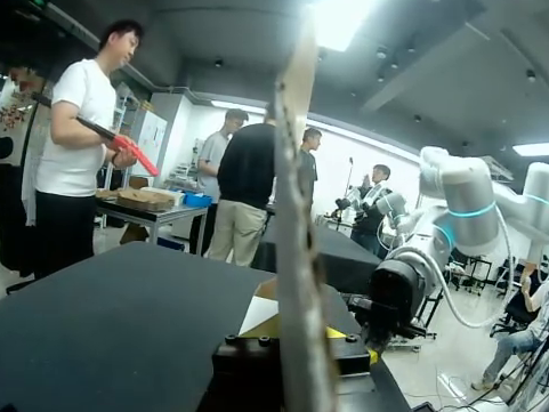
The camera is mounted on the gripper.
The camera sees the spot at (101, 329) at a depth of 0.27 meters.
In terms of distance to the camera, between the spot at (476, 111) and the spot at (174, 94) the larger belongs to the spot at (174, 94).
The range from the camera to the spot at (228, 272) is 0.66 meters.
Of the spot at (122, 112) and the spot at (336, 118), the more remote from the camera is the spot at (336, 118).
